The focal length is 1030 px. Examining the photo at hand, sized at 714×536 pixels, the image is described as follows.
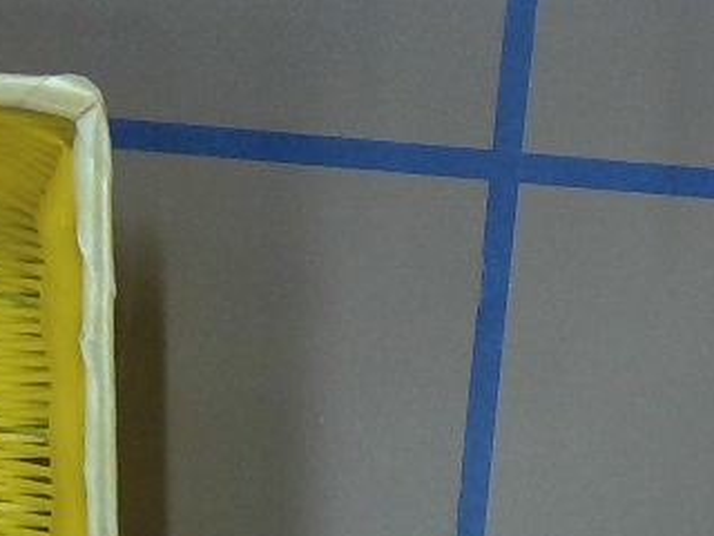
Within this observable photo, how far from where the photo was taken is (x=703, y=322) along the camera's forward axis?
339 millimetres

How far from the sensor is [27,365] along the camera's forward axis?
1.131 ft

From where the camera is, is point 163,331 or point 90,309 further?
point 163,331

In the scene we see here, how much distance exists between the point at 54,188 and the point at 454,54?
0.13 m

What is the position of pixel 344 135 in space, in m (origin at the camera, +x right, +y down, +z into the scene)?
(-0.004, -0.044, 0.347)

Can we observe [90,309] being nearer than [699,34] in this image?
Yes

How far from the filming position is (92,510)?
0.923ft

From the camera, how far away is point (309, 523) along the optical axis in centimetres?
34.8

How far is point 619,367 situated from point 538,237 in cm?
5.2

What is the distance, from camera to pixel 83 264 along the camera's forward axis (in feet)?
0.92

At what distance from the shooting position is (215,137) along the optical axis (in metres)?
0.35

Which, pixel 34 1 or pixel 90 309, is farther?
pixel 34 1

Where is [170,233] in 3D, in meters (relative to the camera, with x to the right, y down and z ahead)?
(-0.062, -0.011, 0.351)

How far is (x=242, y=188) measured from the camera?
1.146ft

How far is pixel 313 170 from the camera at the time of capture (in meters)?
0.35

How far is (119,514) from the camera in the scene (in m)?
0.35

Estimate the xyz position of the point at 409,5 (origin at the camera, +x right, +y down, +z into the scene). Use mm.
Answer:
(18, -86, 346)

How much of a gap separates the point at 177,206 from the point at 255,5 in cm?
7.1

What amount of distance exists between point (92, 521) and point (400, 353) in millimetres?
115

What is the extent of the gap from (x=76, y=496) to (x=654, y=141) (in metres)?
0.21

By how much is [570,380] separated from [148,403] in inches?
5.63
